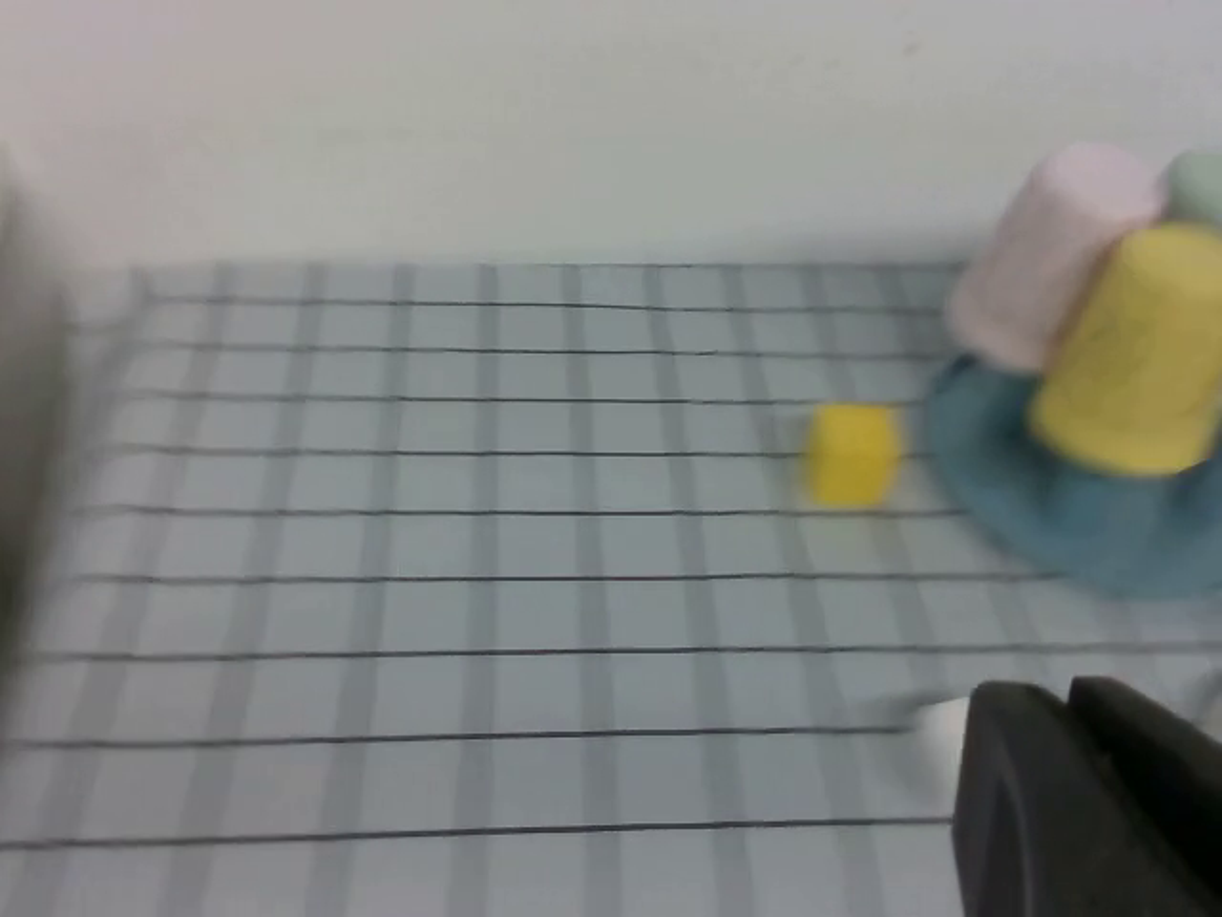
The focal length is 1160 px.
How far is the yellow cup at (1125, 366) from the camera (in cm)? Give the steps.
Physical size ≈ 11.0 cm
Edges: (1125, 237), (1125, 474)
Apparent size = 474 − 237 = 237 px
Distance = focal length × physical size / apparent size = 1160 × 11.0 / 237 = 53.8 cm
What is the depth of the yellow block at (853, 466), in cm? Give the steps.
Physical size ≈ 5.4 cm
Edges: (853, 405), (853, 505)
Apparent size = 505 − 405 = 100 px
Distance = focal length × physical size / apparent size = 1160 × 5.4 / 100 = 62.6 cm
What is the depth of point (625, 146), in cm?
72.2
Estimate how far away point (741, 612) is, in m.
0.565
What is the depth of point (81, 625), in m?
0.513
